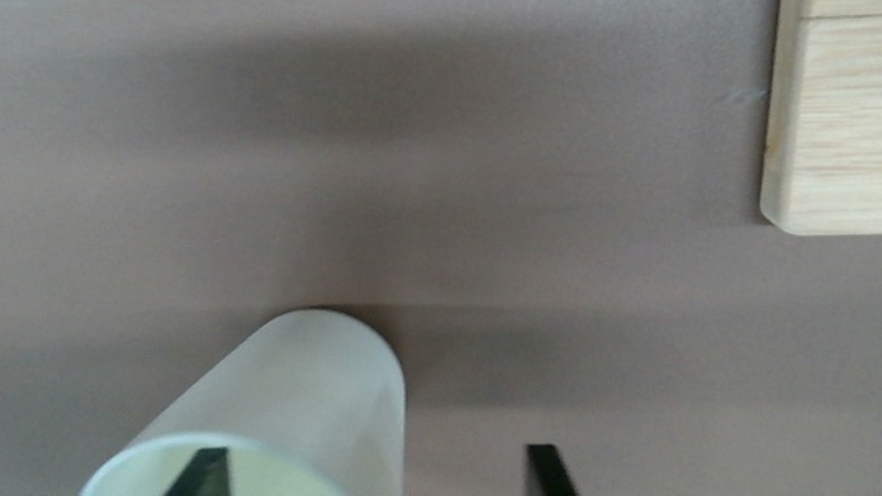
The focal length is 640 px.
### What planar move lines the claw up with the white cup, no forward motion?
left: 1.7 cm, up: 2.0 cm

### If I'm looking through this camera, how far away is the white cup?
15.3 cm

